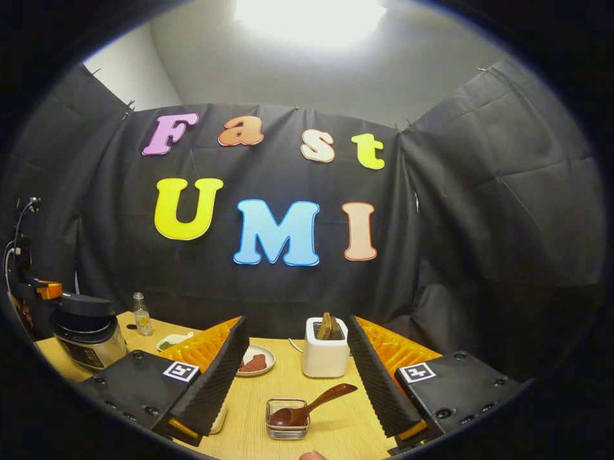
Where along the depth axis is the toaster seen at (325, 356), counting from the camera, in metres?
0.433
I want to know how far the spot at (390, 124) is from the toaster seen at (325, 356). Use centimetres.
168.2
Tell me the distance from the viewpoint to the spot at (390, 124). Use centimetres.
129.7
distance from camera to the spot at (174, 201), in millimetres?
789
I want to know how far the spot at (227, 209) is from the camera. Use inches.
33.6
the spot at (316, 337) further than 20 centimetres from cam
Yes
